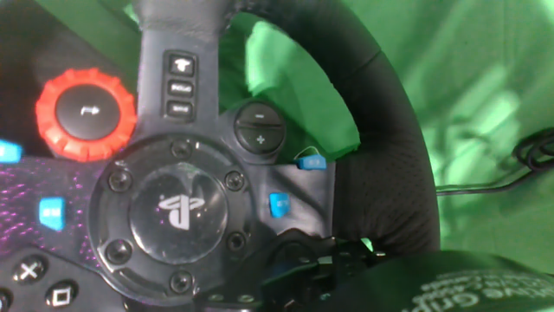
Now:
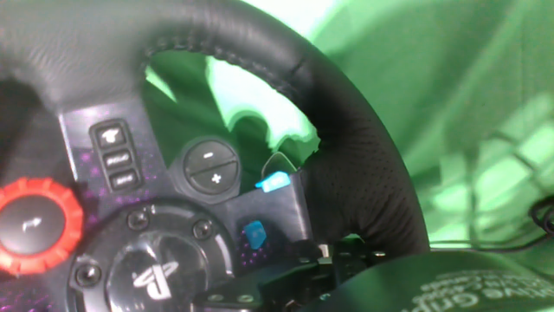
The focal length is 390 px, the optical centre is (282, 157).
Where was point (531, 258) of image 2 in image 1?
[515, 198]
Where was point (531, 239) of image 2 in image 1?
[516, 178]
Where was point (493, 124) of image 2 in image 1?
[477, 62]
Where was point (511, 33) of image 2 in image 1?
out of view
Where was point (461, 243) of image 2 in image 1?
[448, 186]
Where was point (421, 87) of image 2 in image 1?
[406, 27]
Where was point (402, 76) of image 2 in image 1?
[387, 15]
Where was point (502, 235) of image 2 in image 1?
[487, 176]
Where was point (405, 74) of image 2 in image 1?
[390, 13]
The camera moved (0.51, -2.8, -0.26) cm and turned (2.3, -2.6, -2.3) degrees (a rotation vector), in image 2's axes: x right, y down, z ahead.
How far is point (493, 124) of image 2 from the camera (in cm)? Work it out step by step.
In image 1: (477, 62)
Lens distortion: small
With the camera's turn undone = (477, 62) rotated by (-2.3, 2.6, 2.3) degrees = (501, 85)
Parallax in y = 85 - 124 = -39 px
Pixels from centre = 85 - 157 = -72 px
Depth = (focal length * move down - pixels from centre * move ahead) / parallax = (390 * (-2.8) - (-72) * (-0.26)) / (-39) = (-1092 - 18.72) / (-39) = -1110.72 / (-39) = 28.5 cm
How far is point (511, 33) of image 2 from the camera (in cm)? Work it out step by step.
In image 1: out of view, so can't triangulate
Estimated depth ≈ 26.5 cm
